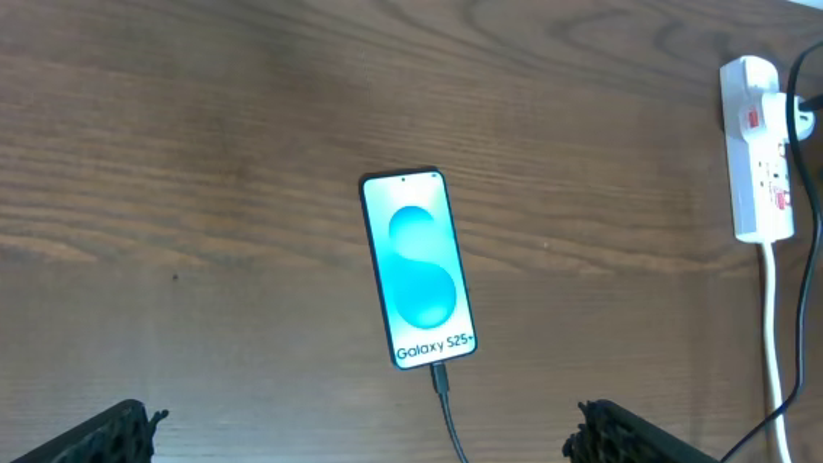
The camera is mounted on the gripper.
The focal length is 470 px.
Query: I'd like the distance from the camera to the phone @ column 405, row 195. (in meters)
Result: ~0.391 m
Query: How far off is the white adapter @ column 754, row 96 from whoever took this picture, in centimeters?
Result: ~49.4 cm
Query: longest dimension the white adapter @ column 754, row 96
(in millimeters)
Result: ~205 mm
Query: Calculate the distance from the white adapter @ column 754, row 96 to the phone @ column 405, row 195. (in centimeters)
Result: ~41.1 cm
